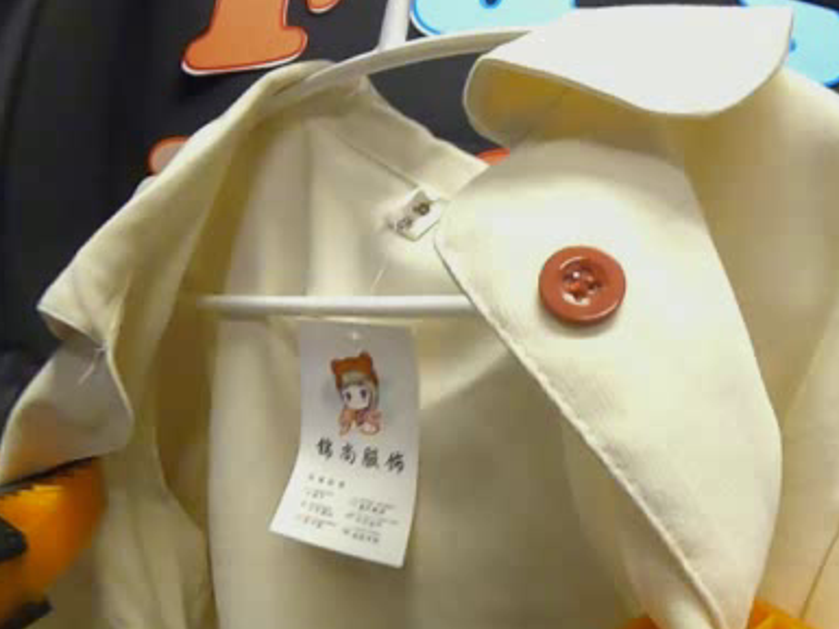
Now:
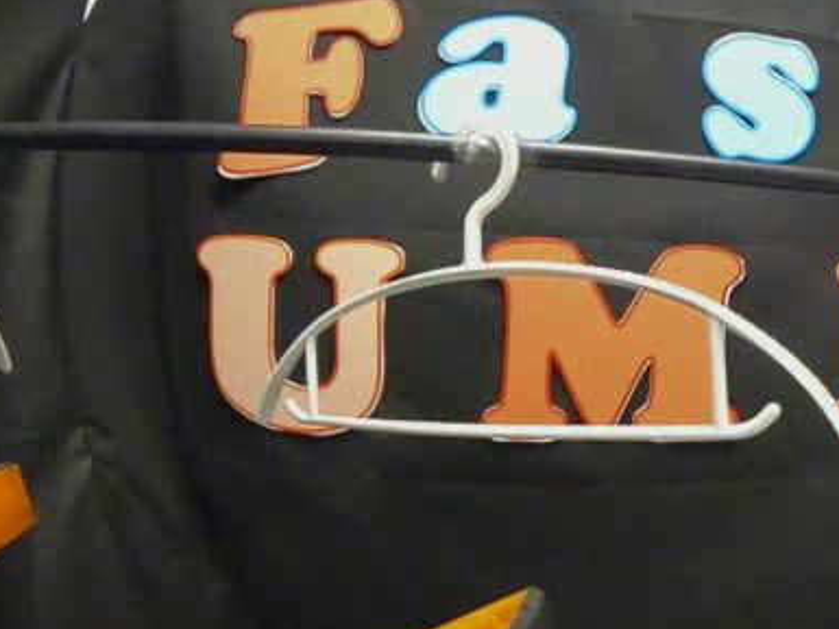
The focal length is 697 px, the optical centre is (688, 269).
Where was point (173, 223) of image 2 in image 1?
[131, 126]
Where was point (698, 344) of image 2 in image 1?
hidden
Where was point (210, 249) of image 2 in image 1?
[163, 151]
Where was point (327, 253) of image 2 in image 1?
hidden
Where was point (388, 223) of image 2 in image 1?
hidden
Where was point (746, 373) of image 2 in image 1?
hidden
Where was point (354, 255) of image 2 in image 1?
hidden
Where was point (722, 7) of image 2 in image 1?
out of view
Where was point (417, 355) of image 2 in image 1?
hidden
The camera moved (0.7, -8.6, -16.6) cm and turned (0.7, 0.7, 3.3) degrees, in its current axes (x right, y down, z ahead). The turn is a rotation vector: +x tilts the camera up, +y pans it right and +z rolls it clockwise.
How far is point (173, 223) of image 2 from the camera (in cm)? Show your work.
Match in image 1: (131, 126)
Lens distortion: too large to triangulate
Depth ≈ 87.3 cm
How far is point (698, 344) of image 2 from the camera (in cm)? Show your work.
Match in image 1: hidden, so can't triangulate
Depth ≈ 110.5 cm
